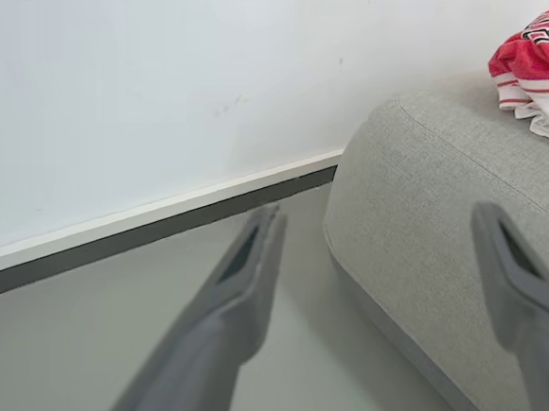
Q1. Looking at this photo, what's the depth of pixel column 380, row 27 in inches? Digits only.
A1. 28.4

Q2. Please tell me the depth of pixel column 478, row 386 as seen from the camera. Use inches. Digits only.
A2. 17.5

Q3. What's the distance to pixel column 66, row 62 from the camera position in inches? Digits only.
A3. 20.4

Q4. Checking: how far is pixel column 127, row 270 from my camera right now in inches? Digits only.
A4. 27.5

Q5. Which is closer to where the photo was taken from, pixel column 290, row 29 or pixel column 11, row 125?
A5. pixel column 11, row 125

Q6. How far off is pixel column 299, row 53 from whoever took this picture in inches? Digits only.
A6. 26.3

